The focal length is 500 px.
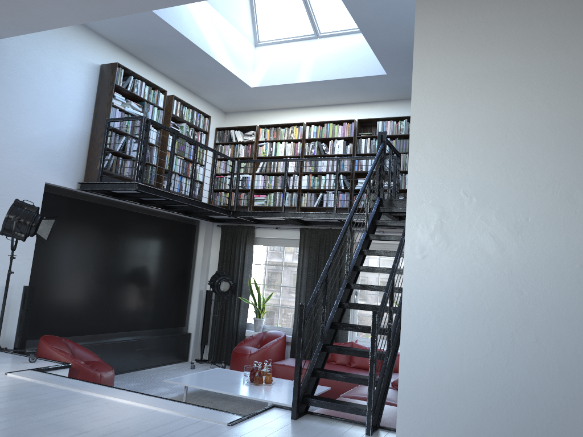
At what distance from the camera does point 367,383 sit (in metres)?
3.81

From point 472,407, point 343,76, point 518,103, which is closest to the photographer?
point 472,407

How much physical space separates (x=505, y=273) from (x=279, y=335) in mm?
5406

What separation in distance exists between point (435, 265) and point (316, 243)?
17.2 ft

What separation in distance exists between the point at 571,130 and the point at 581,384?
138 cm

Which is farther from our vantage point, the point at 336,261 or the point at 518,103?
the point at 336,261

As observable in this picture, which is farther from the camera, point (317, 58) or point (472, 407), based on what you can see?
point (317, 58)

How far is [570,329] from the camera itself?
8.81 feet

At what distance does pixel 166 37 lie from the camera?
21.8 ft

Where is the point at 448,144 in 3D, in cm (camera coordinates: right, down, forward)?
(97, -33, 312)

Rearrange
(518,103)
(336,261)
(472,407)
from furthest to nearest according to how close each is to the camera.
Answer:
(336,261) → (518,103) → (472,407)

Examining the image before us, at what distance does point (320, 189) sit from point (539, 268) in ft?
17.9

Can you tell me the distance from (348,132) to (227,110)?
8.25ft

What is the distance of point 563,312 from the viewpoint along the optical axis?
271 cm

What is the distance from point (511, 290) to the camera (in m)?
2.83

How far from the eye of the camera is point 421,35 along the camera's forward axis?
3322 mm

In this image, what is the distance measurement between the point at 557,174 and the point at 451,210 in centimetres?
61

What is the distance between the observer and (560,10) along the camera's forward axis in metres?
2.99

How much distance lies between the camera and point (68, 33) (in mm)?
6260

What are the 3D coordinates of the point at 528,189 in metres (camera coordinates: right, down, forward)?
(1.35, -0.05, 2.89)

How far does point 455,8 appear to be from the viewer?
128 inches

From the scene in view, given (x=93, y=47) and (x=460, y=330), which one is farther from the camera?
(x=93, y=47)

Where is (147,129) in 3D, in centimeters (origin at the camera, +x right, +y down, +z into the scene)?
(-178, -85, 623)
